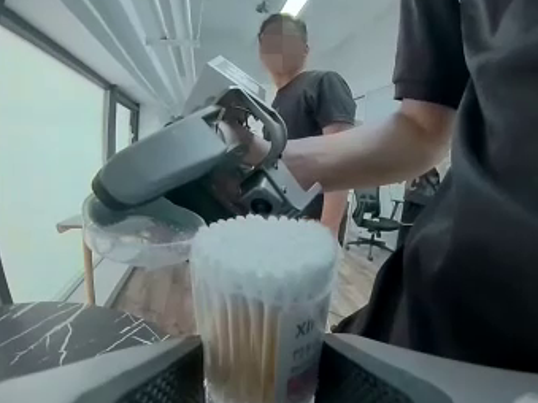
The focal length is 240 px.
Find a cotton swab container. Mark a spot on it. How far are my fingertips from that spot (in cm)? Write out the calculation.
Where the fingertips would meet: pixel (277, 329), depth: about 11.0 cm
Cotton swab container: pixel (259, 314), depth: about 8.0 cm
Forward = object depth - fingertip depth = 8.0 - 11.0 = -3.0 cm
Right of the fingertips: about -0.9 cm
Down from the fingertips: about -2.0 cm
Total distance = sqrt(forward^2 + right^2 + down^2) = sqrt((-3.0)^2 + (-0.9)^2 + (-2.0)^2) = 3.7 cm
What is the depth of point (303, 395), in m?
0.096
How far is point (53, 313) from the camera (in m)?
0.435
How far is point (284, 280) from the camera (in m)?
0.078
